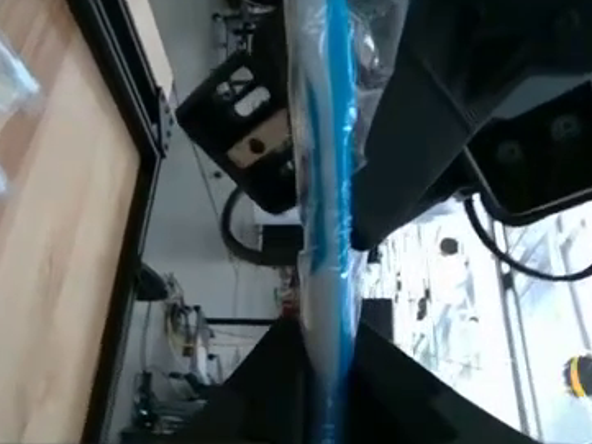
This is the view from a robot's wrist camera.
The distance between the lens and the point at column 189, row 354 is 388.9 cm.
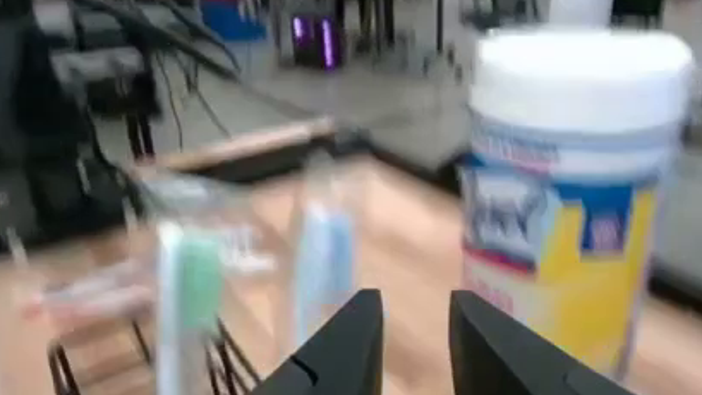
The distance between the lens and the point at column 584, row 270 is 27.4 cm.
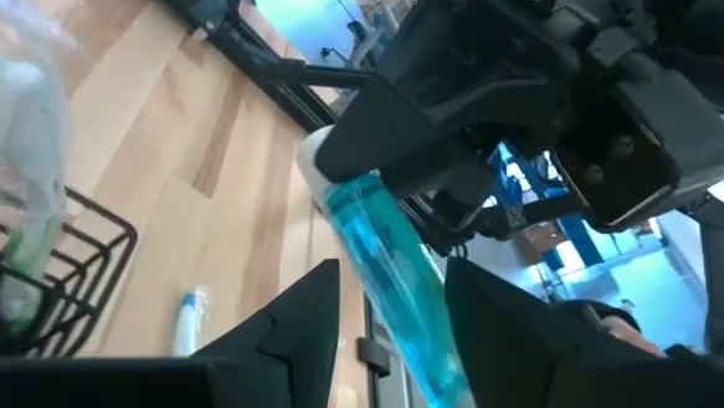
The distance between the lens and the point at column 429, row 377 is 11.1 cm.
